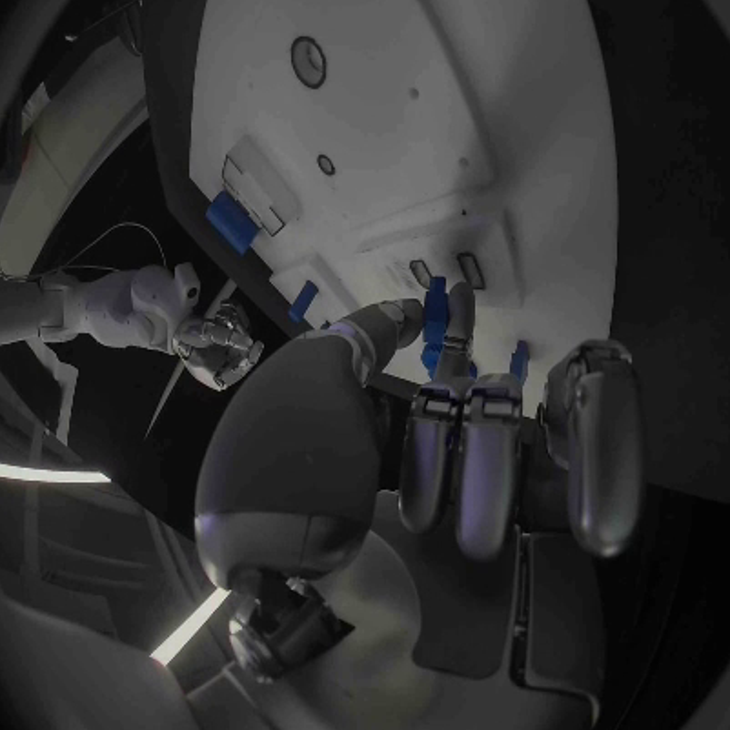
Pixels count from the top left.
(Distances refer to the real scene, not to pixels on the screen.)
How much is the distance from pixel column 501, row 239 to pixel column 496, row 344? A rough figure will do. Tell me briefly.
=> Approximately 94 mm.
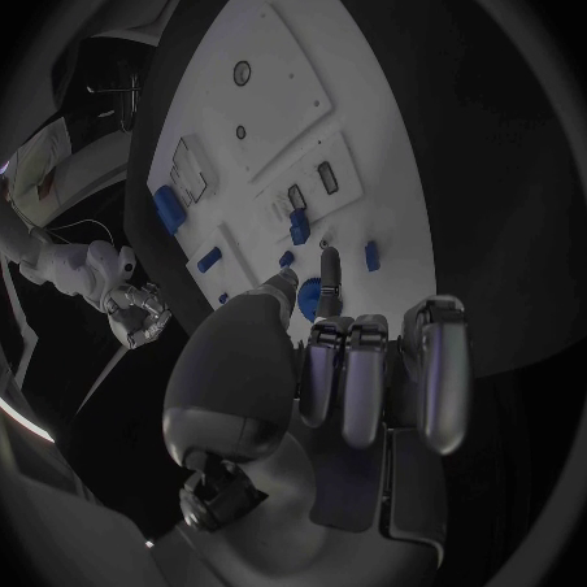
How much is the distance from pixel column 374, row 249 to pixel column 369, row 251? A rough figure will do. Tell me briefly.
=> Approximately 6 mm.
